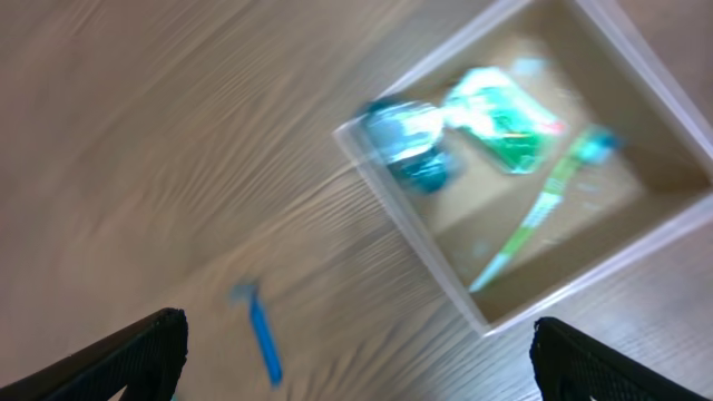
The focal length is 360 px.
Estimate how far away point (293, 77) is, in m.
0.383
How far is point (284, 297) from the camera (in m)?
0.393
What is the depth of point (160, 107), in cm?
41.6
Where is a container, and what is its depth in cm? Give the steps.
Pixel: (568, 46)
Edges: (414, 248), (663, 67)
Size in the image = √((663 − 414)² + (248 − 67)²) = 308 px
Physical size ≈ 27.3 cm
Depth = focal length × physical size ÷ size in the image = 360 × 27.3 ÷ 308 = 31.9 cm
